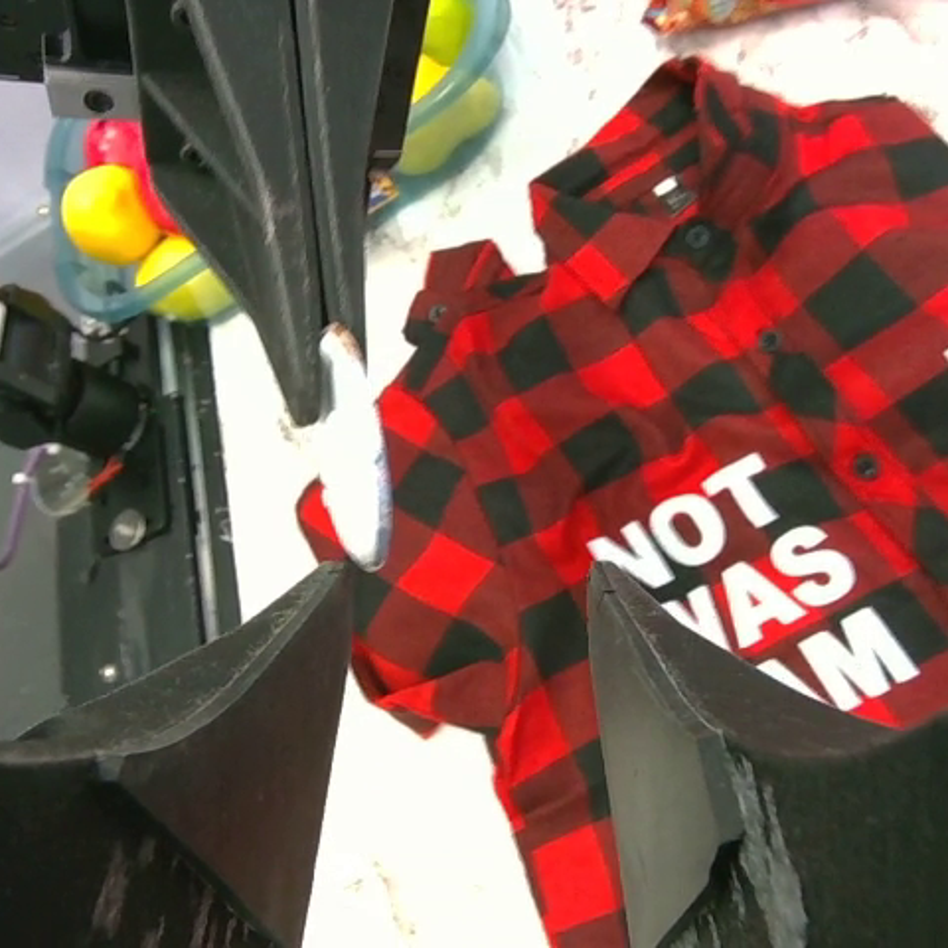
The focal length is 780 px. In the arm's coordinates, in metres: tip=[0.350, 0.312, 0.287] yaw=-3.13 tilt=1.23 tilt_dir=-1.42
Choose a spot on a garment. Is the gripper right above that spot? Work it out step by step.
Garment: pixel (794, 384)
Where the gripper would land: (467, 580)
Offset right in the picture ≈ 0.069 m
Offset up in the picture ≈ 0.136 m
Picture right, in the arm's axes = (cos(yaw), sin(yaw)) = (cos(-3.13), sin(-3.13)) = (-1.000, -0.012)
Picture up, in the arm's axes = (-sin(yaw), cos(yaw)) = (0.012, -1.000)
Move = offset right × picture right + offset up × picture up = 0.069 × (-1.000, -0.012) + 0.136 × (0.012, -1.000) = (-0.067, -0.137) m
Target = tip + move = (0.350, 0.312) + (-0.067, -0.137) = (0.283, 0.175) m
Distance to move = √((-0.067)² + (-0.137)²) = 0.153 m
Lined up (within 0.02 m)? 0.153 ≥ 0.02, so no
